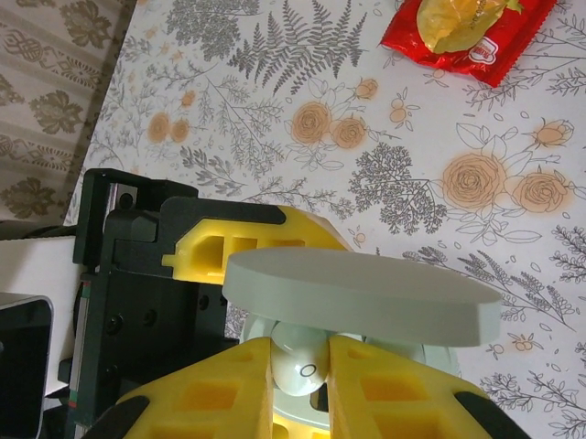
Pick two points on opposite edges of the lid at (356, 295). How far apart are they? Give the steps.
Physical size ≈ 5.5 cm
Edges: (225, 276), (500, 316)
Apparent size = √((500 − 225)² + (316 − 276)²) = 278 px
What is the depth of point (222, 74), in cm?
39.5
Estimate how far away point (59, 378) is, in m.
0.120
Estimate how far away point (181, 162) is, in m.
0.410
